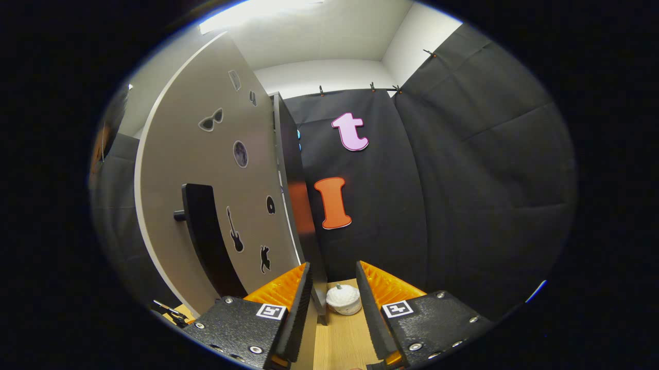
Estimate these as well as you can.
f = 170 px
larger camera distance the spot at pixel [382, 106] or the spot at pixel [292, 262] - the spot at pixel [382, 106]
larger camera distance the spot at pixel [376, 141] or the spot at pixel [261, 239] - the spot at pixel [376, 141]
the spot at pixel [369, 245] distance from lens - 96.9 cm
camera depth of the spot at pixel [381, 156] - 105.6 cm
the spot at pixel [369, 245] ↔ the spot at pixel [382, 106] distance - 119.3 cm
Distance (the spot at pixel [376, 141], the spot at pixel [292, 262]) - 100.4 cm
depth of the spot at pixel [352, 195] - 100.4 cm
